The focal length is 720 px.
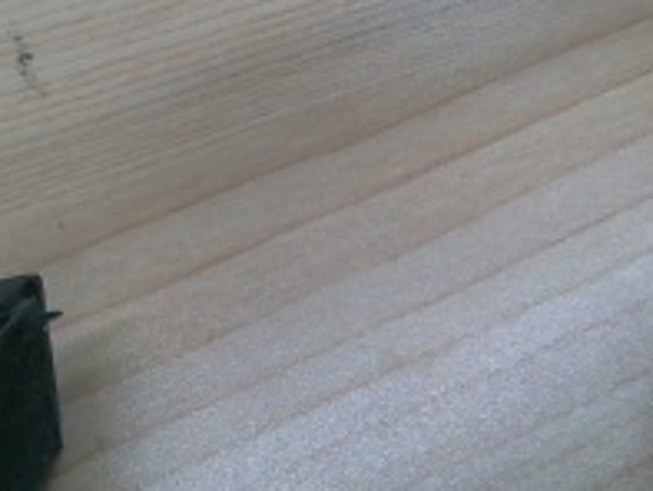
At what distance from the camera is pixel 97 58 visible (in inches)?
5.02

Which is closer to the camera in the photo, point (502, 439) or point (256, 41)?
point (502, 439)

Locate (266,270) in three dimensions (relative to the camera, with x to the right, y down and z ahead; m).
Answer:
(-0.009, 0.004, 0.108)

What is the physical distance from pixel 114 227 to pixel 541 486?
0.07 m

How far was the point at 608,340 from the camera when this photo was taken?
10.2cm

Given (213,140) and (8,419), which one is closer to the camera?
(8,419)

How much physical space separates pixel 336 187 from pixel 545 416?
0.05 meters

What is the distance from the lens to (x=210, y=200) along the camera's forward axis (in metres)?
0.11

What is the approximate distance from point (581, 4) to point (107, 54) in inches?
3.40

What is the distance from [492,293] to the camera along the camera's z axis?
0.11 metres

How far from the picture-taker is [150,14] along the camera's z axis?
0.434 feet

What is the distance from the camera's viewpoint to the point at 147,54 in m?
0.13

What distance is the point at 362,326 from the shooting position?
10.3 centimetres

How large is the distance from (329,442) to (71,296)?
4.4 cm

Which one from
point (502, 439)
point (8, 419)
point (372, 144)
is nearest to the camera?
point (8, 419)

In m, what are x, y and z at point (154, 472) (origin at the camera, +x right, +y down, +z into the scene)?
(-0.023, 0.030, 0.094)

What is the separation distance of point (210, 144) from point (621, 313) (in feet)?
0.23

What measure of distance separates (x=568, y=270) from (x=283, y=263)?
0.139 ft

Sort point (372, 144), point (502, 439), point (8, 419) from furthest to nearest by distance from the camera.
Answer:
point (372, 144)
point (502, 439)
point (8, 419)

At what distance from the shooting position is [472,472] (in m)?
0.09

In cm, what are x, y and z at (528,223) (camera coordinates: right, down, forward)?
(3.1, -0.3, 11.1)

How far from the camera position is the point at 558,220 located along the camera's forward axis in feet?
0.37

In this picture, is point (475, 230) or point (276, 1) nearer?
point (475, 230)
